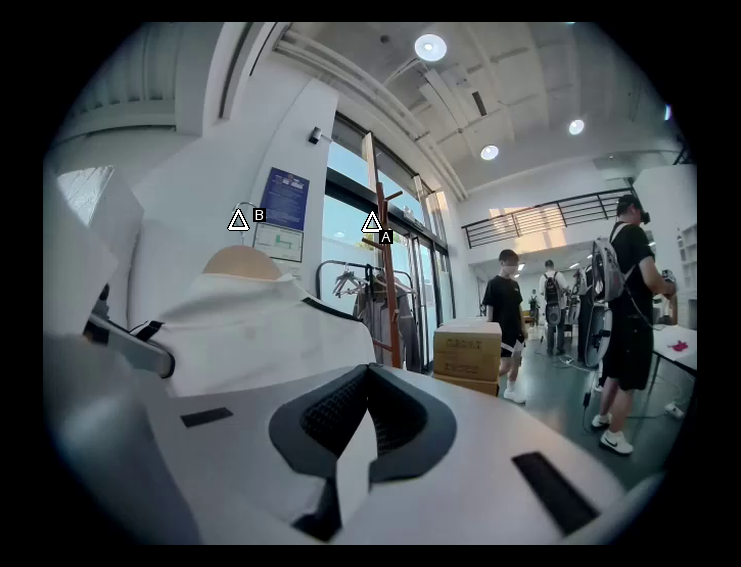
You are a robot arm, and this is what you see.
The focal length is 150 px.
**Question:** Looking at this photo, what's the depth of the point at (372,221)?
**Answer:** 1.99 m

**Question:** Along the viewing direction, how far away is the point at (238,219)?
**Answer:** 0.66 m

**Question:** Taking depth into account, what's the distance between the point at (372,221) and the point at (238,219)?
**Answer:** 1.62 m

